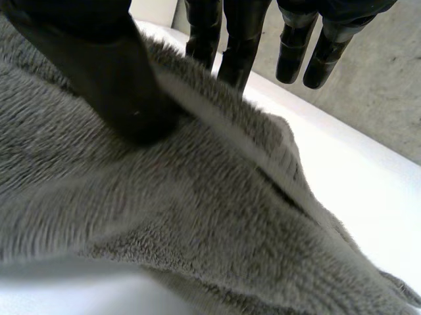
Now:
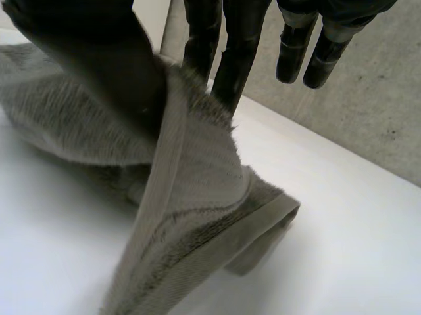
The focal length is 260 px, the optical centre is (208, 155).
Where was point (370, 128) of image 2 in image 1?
[399, 115]
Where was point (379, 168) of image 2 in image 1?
[406, 160]
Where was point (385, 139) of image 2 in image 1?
[416, 128]
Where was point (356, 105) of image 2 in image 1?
[385, 90]
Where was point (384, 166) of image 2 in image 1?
[412, 158]
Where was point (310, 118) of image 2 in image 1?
[332, 102]
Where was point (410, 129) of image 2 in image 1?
out of view
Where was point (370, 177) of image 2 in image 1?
[396, 169]
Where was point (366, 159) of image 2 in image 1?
[392, 149]
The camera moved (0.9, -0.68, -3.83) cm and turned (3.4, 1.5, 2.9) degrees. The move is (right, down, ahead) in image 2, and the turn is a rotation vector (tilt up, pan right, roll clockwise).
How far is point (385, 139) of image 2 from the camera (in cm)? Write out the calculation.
Same point in image 1: (416, 128)
Lens distortion: small
Corrected for the turn = (416, 128) rotated by (-3.4, -1.5, -2.9) degrees = (403, 134)
Shift in x = 403 - 385 = 18 px
Pixels from centre = 403 - 208 = 195 px
Depth = (focal length * move right - pixels from centre * move ahead) / shift = (260 * 0.9 - 195 * (-3.83)) / 18 = (234 - (-746.85)) / 18 = 980.85 / 18 = 54.5 cm
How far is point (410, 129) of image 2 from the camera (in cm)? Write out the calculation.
Same point in image 1: out of view, so can't triangulate
Depth by eye ~ 52.0 cm
